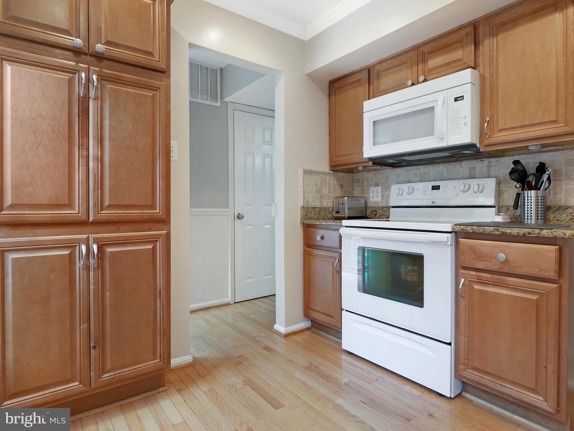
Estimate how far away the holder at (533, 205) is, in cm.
165.0
